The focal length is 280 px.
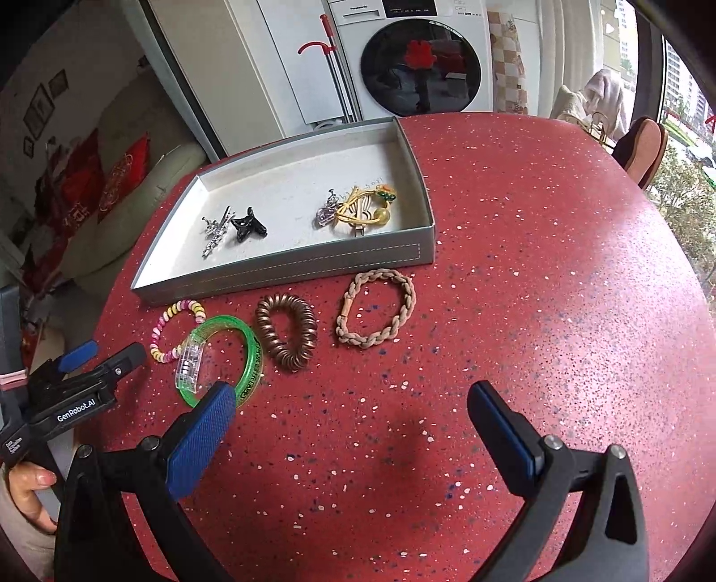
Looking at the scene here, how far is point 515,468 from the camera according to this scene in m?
0.06

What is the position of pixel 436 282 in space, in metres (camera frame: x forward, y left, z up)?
(0.182, -0.059, 0.016)

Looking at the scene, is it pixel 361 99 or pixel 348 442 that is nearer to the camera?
pixel 348 442

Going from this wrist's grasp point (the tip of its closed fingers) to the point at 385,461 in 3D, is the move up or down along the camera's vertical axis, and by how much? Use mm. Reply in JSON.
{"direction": "down", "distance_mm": 48}

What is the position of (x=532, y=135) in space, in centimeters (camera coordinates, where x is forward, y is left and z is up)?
(26.1, -24.8, 23.2)

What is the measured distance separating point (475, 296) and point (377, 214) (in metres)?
0.10

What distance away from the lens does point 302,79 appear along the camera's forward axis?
87.0 cm

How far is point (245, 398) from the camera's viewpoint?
0.544 ft

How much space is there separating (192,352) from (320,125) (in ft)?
4.13

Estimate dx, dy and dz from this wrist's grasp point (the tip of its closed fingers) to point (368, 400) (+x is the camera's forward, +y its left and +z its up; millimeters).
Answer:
(23, -9, -18)

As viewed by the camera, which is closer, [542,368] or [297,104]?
[542,368]

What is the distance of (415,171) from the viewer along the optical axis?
20.5cm

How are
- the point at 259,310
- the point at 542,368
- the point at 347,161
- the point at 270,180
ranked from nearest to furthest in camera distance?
the point at 542,368 → the point at 259,310 → the point at 347,161 → the point at 270,180

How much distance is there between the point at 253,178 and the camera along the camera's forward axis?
32.7 centimetres

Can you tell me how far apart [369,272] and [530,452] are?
153 mm

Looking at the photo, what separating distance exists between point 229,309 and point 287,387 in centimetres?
9.1

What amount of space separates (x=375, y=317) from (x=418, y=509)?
12.1 cm

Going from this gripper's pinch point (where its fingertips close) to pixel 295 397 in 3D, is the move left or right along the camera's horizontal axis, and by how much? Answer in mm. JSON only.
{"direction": "left", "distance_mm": 35}

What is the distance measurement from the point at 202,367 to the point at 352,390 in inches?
4.82

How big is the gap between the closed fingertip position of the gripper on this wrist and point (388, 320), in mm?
58

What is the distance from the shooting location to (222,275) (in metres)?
0.20

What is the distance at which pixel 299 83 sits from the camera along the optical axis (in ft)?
2.92

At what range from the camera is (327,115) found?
1.04 metres

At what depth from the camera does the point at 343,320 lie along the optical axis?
0.18 metres

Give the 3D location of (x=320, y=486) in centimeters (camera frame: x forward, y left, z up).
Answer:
(13.1, 1.7, -10.2)

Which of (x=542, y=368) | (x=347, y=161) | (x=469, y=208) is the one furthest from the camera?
(x=347, y=161)

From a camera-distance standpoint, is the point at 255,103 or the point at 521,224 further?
the point at 255,103
